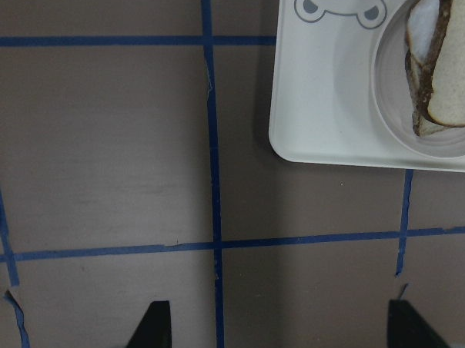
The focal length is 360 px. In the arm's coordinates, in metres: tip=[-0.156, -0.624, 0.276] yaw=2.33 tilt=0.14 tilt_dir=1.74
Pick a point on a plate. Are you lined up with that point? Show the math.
Plate: pixel (456, 142)
Spot straight below the gripper: (233, 186)
Offset right in the picture ≈ 0.280 m
Offset up in the picture ≈ 0.046 m
Picture right, in the arm's axes = (cos(yaw), sin(yaw)) = (cos(2.33), sin(2.33)) = (-0.688, 0.725)
Picture up, in the arm's axes = (-sin(yaw), cos(yaw)) = (-0.725, -0.688)
Move = offset right · picture right + offset up · picture up = 0.280 · (-0.688, 0.725) + 0.046 · (-0.725, -0.688) = (-0.226, 0.171) m
Target = tip + move = (-0.156, -0.624) + (-0.226, 0.171) = (-0.382, -0.453) m
Length of the move = √((-0.226)² + 0.171²) = 0.283 m
Lined up (within 0.02 m)? 0.283 ≥ 0.02, so no
